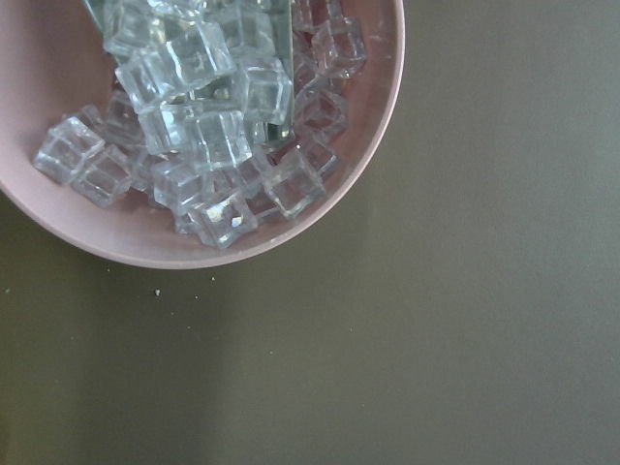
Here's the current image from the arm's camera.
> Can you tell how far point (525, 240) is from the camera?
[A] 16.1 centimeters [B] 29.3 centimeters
[B]
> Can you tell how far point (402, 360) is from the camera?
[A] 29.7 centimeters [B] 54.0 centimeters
[A]
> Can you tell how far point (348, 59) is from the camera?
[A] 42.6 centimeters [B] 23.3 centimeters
[B]
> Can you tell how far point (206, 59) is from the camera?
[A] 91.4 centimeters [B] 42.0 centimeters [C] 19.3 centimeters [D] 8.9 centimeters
[C]
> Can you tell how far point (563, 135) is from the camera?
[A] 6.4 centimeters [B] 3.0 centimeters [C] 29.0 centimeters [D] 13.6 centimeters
[C]
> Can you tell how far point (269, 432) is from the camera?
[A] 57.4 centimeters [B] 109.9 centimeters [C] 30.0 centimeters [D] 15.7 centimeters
[C]
